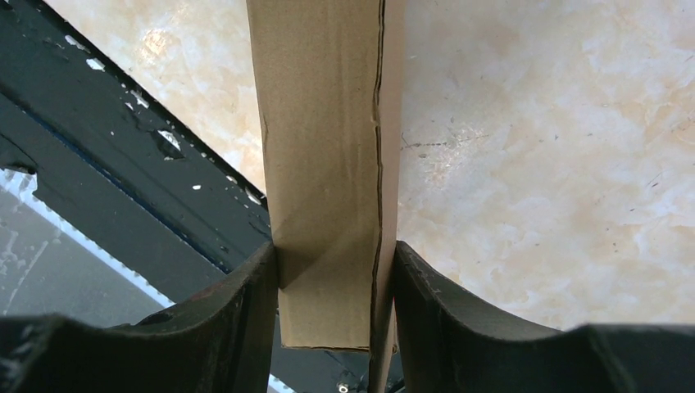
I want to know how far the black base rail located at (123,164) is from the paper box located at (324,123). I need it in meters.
approx. 0.192 m

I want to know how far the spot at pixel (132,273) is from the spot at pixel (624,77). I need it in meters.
approx. 0.350 m

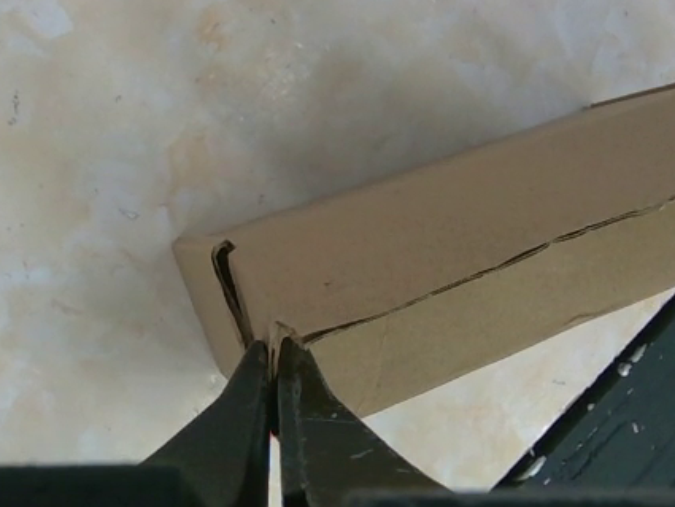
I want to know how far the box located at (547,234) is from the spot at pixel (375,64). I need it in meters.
approx. 0.138 m

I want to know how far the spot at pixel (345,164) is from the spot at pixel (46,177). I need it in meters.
approx. 0.107 m

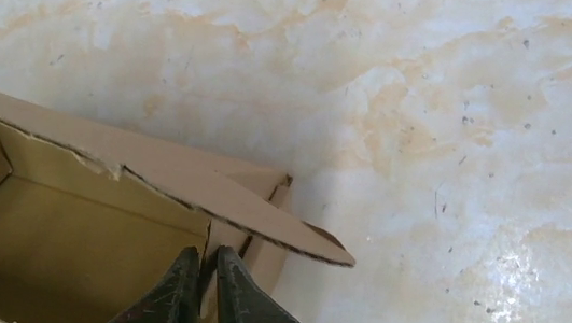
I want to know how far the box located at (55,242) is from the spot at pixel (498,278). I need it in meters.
approx. 0.214 m

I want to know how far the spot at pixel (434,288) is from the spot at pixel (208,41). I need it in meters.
approx. 0.168 m

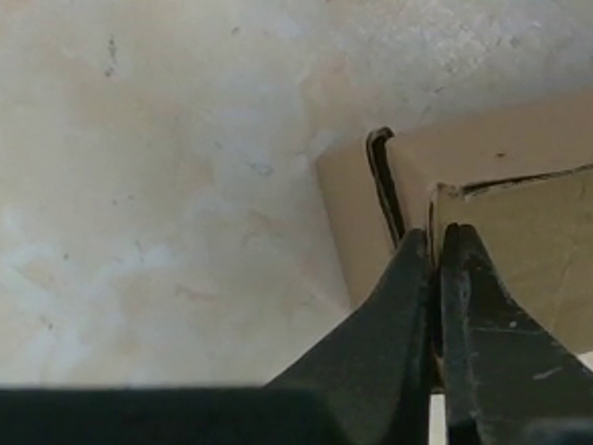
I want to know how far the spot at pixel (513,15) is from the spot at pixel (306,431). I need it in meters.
approx. 0.244 m

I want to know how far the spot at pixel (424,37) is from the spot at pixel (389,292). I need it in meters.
approx. 0.158 m

